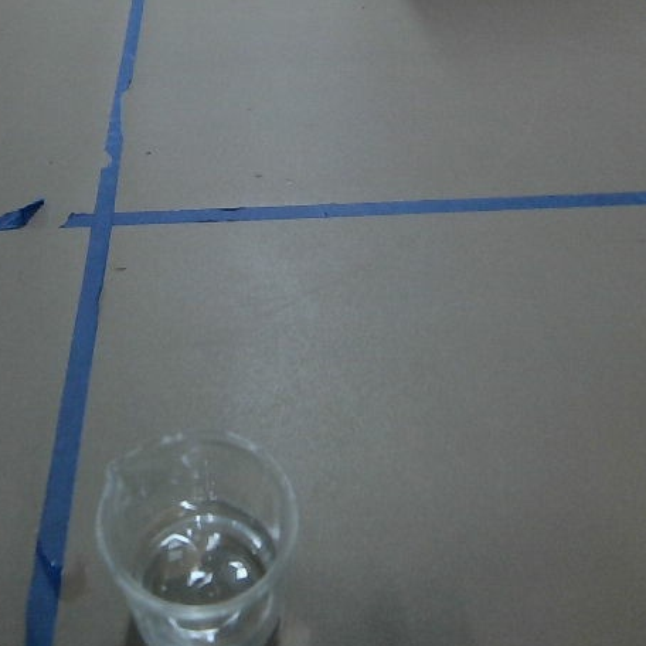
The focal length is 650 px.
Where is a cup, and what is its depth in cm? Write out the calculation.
Pixel: (197, 509)
Endpoints: (98, 544), (293, 544)
Size in pixels = 293 - 98 = 195 px
Actual size ~ 6.5 cm
Distance = focal length * actual size / size in pixels = 650 * 6.5 / 195 = 21.7 cm
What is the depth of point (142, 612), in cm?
19.2
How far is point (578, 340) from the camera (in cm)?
27.5
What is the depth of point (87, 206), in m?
0.343
